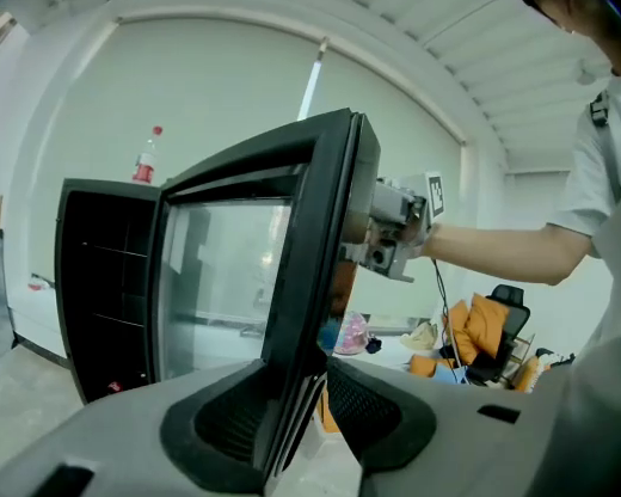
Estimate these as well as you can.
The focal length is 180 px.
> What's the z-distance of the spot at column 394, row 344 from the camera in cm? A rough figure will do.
138 cm
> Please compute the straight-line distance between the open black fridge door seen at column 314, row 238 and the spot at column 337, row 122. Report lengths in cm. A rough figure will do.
7 cm
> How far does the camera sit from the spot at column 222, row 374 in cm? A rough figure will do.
7 cm
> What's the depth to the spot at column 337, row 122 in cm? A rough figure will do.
10 cm
